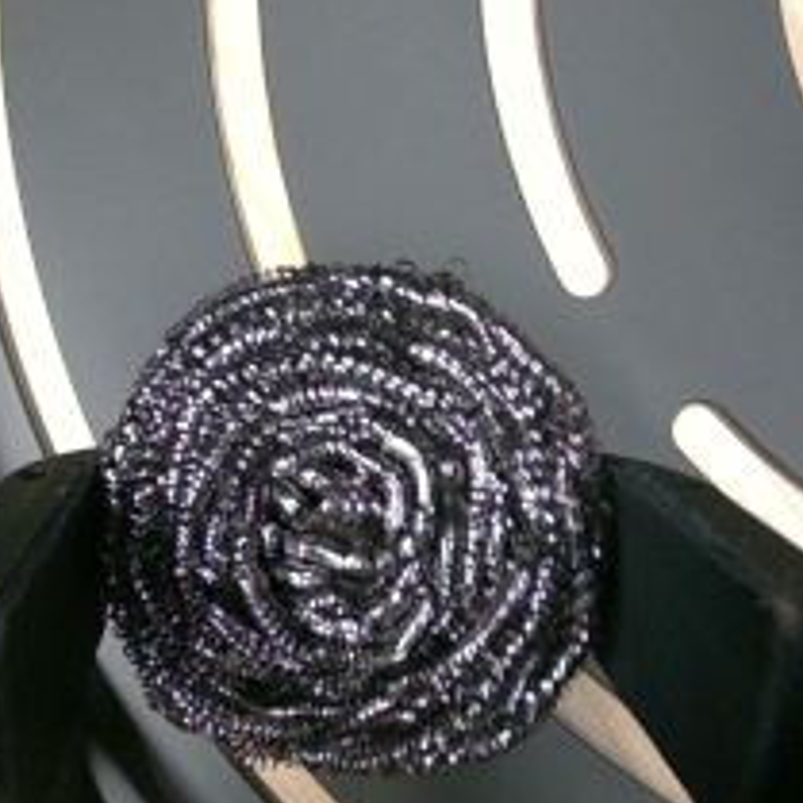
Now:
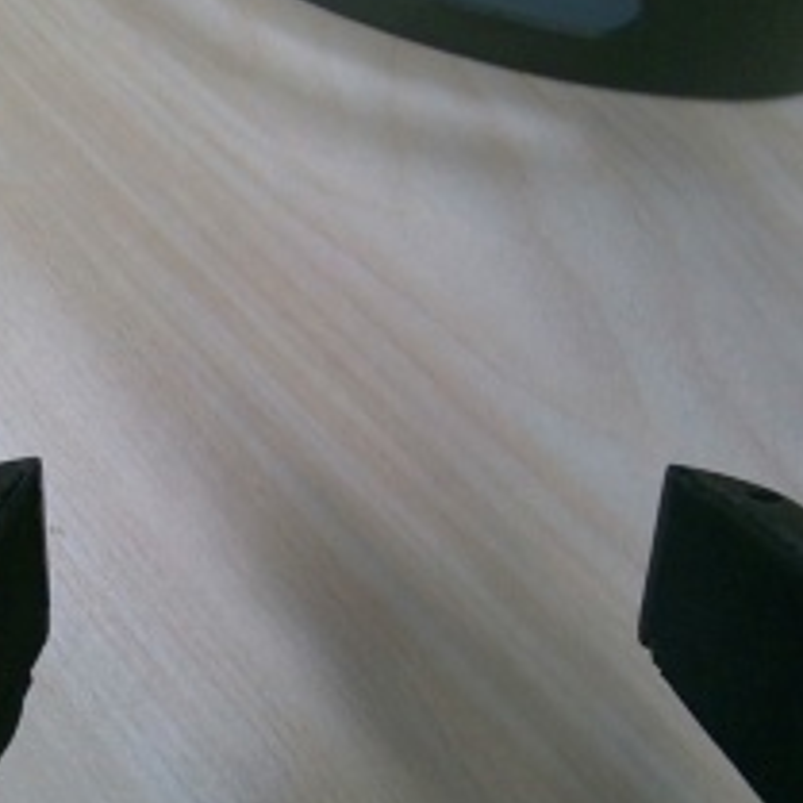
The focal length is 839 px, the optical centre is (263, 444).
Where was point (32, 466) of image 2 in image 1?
on the gripper
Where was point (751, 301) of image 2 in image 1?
out of view
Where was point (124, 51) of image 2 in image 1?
out of view
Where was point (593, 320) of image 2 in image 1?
out of view
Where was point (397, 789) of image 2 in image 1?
out of view
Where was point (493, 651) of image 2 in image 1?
out of view
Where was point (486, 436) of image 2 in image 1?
out of view
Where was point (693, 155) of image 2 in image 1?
out of view
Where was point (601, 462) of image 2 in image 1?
out of view
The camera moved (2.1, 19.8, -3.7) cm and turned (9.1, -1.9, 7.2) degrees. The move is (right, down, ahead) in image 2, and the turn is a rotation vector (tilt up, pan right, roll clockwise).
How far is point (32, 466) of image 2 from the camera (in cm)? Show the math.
Match in image 1: it moves with the camera, so can't triangulate
Depth ≈ 9.3 cm
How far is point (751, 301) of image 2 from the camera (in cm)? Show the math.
Match in image 1: out of view, so can't triangulate
Depth ≈ 13.6 cm
